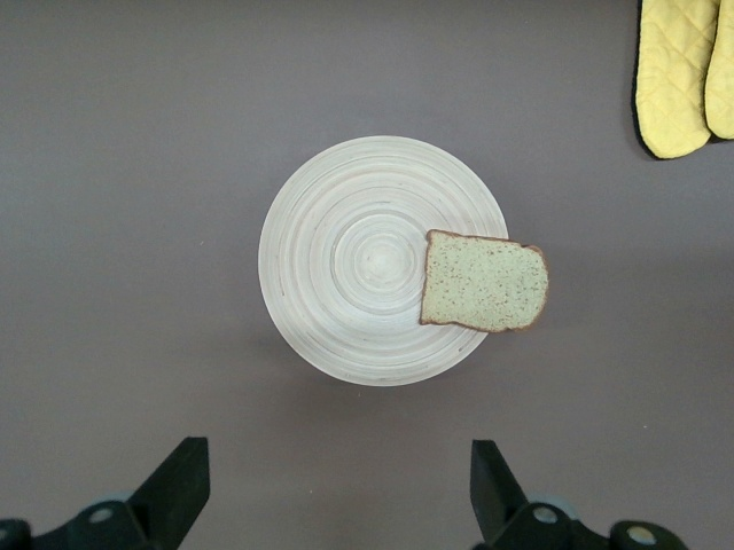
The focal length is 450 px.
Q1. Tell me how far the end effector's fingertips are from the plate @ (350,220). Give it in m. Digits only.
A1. 0.405

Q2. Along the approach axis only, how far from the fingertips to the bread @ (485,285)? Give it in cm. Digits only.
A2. 35.5

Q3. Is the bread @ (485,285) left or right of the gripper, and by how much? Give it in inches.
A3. 5.6 to the right

